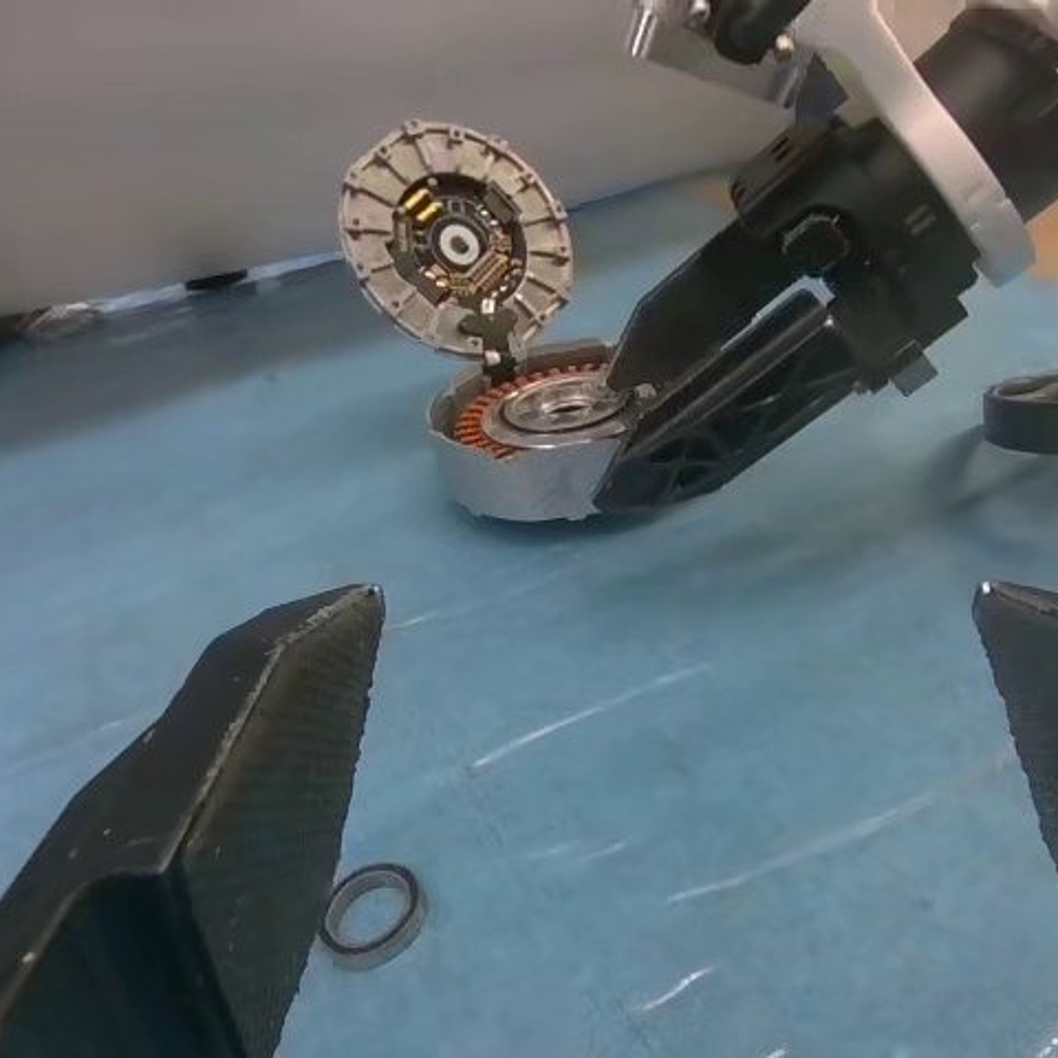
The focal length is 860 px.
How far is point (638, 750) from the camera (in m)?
0.190
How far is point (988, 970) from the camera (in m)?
0.138
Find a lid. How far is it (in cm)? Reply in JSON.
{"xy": [455, 232], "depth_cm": 32.1}
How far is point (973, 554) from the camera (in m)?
0.235
